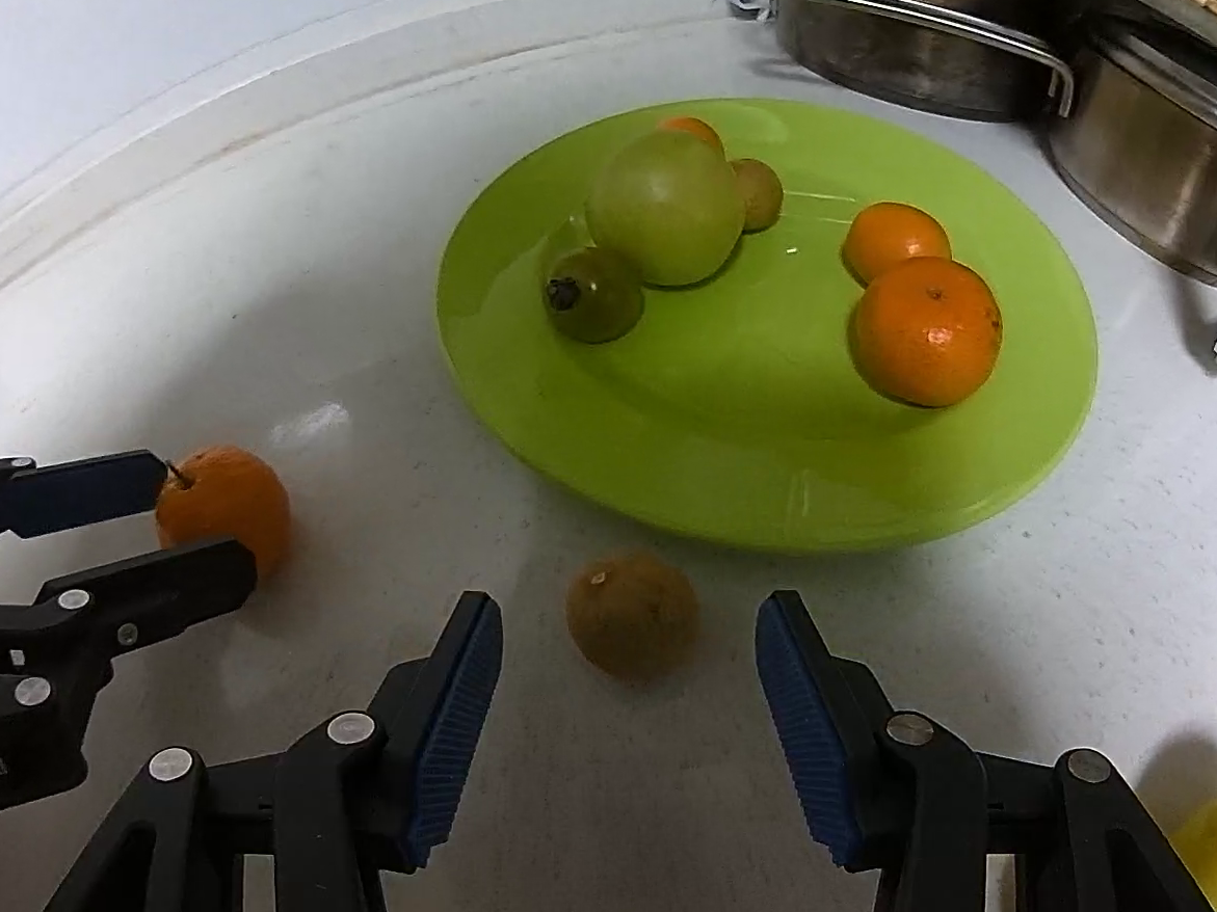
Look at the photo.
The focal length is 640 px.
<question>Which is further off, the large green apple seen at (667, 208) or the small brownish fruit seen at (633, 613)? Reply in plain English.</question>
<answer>Of the large green apple seen at (667, 208) and the small brownish fruit seen at (633, 613), the more remote from the camera is the large green apple.</answer>
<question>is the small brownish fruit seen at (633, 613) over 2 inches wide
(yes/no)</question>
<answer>No</answer>
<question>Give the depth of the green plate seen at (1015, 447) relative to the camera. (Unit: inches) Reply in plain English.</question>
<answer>The green plate seen at (1015, 447) has a depth from the camera of 5.7 inches.</answer>
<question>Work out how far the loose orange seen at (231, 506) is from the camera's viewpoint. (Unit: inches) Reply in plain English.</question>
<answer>Seen from the camera, the loose orange seen at (231, 506) lies at a depth of 5.5 inches.</answer>
